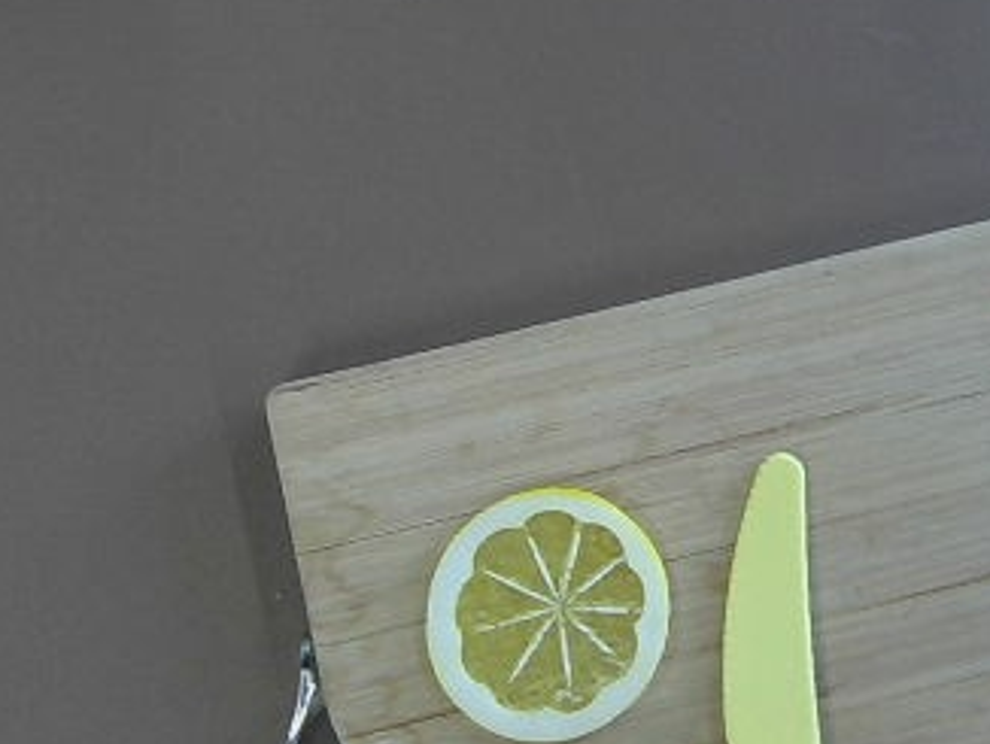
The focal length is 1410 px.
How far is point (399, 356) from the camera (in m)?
0.354
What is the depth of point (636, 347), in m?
0.346
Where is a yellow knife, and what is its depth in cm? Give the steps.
Pixel: (766, 630)
Endpoints: (723, 709), (814, 701)
Apparent size = √((814 − 723)² + (709 − 701)²) = 91 px
Real size ≈ 2.2 cm
Depth = focal length × real size ÷ apparent size = 1410 × 2.2 ÷ 91 = 34.1 cm
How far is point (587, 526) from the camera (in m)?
0.337
